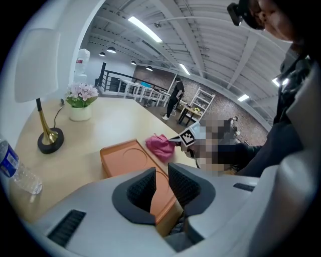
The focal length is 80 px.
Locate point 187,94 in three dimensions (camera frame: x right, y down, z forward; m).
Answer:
(1.806, -2.180, 4.785)

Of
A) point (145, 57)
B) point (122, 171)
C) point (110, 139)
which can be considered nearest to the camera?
point (122, 171)

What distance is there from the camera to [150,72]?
5348mm

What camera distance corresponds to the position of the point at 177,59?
10.733ft

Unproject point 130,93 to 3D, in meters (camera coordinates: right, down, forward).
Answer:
(-1.597, -1.772, 3.597)

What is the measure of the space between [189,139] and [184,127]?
306.9 centimetres

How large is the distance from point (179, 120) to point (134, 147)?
3366 mm

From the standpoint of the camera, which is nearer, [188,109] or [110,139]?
[110,139]

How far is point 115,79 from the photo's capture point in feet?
10.184

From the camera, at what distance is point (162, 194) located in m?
0.169

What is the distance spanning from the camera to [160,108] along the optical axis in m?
4.003

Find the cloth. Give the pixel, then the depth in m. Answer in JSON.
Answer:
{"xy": [159, 146], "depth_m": 0.377}

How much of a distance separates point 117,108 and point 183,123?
3.231 metres

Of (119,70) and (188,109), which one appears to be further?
(119,70)

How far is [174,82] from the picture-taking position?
4904 millimetres

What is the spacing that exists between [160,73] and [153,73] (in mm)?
601

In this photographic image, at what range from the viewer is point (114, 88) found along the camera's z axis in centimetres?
316.2

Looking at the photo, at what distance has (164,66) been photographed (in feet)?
15.846

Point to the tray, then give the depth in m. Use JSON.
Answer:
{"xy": [125, 158], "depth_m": 0.218}
